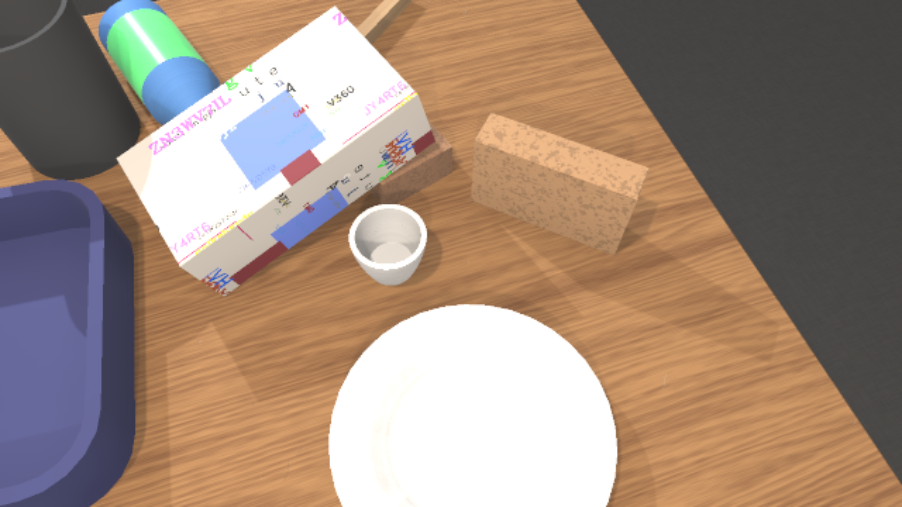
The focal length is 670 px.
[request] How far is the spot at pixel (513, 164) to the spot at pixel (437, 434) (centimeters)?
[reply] 16.0
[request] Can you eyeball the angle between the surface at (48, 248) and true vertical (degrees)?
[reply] 90
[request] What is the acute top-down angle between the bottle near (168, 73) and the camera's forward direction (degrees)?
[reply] 38
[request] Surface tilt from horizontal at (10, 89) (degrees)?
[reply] 90
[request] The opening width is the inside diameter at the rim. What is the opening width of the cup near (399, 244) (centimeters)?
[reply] 3.9
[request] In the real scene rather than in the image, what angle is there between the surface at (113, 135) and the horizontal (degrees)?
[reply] 90
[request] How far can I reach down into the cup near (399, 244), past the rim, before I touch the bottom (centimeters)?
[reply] 2.8
